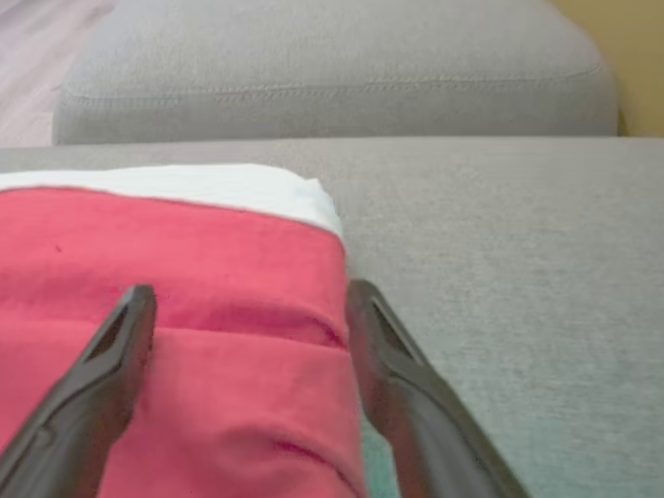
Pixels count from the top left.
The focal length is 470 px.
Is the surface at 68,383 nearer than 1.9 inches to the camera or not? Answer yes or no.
No
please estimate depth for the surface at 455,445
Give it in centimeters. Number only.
7.2
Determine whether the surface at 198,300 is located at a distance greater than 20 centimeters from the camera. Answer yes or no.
No
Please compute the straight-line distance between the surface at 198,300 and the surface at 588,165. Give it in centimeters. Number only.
23.3
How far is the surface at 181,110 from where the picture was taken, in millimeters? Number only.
418
